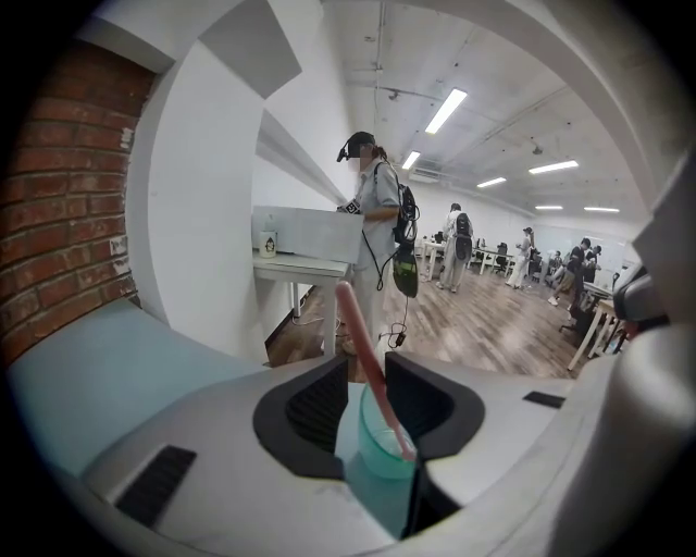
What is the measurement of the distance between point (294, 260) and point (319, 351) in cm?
74.2

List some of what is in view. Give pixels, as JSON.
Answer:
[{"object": "teal cup", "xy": [384, 450]}]

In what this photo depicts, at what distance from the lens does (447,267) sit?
2653mm

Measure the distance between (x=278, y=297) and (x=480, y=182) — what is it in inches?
232.25

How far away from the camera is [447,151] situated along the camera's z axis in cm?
316.5

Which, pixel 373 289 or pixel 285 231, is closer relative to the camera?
pixel 285 231

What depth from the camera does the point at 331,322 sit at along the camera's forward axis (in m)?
0.73

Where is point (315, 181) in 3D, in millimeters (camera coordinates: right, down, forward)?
(-475, -1116, 1771)

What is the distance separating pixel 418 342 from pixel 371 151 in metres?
1.50

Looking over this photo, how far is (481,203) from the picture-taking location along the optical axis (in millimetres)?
4078

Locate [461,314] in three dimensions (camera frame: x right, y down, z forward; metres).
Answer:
(1.341, 0.513, 1.840)

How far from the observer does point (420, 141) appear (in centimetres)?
304.3

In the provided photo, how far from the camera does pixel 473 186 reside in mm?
3968

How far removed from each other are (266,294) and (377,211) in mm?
892

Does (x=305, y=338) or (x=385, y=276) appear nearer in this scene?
(x=385, y=276)

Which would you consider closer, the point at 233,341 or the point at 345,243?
the point at 233,341

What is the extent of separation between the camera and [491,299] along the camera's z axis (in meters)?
2.35

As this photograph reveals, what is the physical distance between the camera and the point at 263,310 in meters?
1.00
